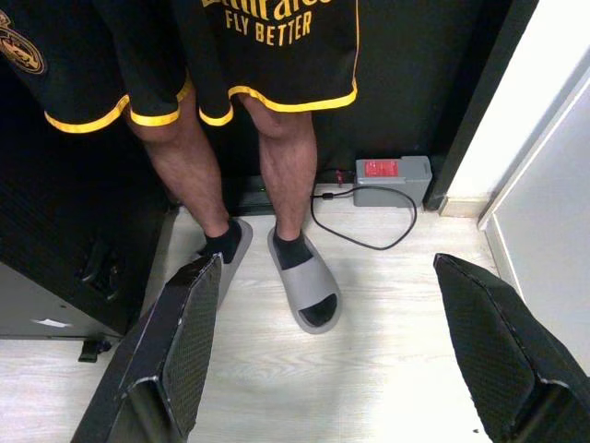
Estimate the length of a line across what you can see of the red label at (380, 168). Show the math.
Real size ≈ 7.5 cm
Edge pixels: (364, 168), (397, 168)
Size in pixels = 397 − 364 = 33 px
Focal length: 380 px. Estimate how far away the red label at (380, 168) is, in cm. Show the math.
Depth = focal length × real size ÷ size in pixels = 380 × 7.5 ÷ 33 = 86.4 cm
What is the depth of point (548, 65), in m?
0.616
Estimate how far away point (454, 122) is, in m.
0.735
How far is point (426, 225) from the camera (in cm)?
94.7
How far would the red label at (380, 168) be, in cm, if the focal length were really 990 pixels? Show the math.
Depth = focal length × real size ÷ size in pixels = 990 × 7.5 ÷ 33 = 225.0 cm
